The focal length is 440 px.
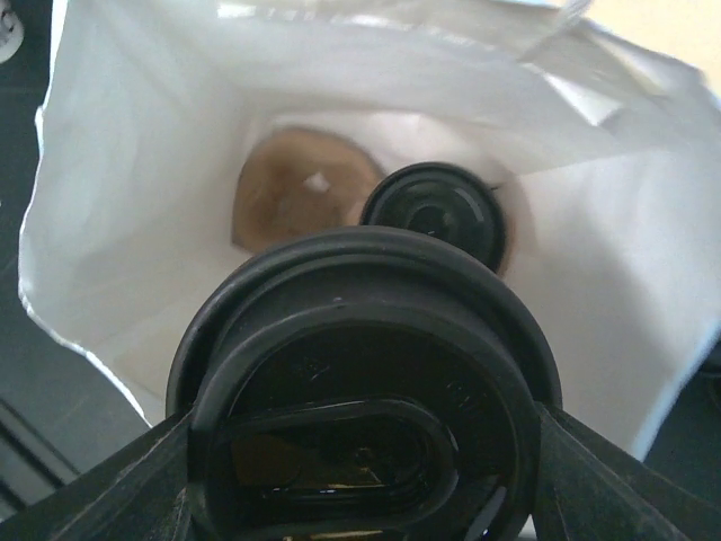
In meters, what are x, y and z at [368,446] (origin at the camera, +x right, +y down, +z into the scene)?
(0.003, 0.037, 0.092)

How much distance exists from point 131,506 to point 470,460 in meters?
0.06

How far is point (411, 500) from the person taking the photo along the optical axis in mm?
92

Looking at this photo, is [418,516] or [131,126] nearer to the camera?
[418,516]

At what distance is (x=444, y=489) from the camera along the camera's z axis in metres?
0.09

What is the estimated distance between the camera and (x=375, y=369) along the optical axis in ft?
0.28

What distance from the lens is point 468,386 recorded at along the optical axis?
86 mm

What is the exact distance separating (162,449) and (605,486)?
65mm

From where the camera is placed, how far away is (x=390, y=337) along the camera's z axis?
84mm

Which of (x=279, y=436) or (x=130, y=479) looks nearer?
(x=130, y=479)

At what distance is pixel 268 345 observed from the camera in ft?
0.27

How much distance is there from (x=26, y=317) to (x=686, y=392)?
1.883 feet

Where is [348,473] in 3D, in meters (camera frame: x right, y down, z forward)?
(-0.002, 0.043, 0.094)

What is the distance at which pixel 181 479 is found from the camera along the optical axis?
0.06 meters

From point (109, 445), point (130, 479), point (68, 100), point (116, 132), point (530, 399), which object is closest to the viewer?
point (130, 479)

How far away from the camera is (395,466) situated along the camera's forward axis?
0.09 m

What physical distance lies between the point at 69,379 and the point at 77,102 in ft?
0.95
